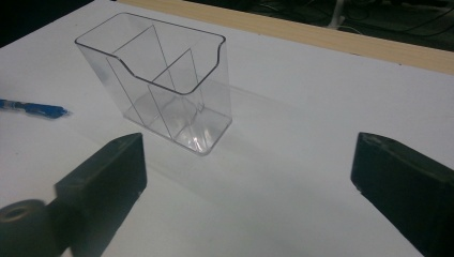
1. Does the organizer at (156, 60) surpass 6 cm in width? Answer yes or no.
Yes.
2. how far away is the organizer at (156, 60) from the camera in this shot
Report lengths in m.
About 0.242 m.
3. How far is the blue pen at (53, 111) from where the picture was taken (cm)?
About 28.3 cm.
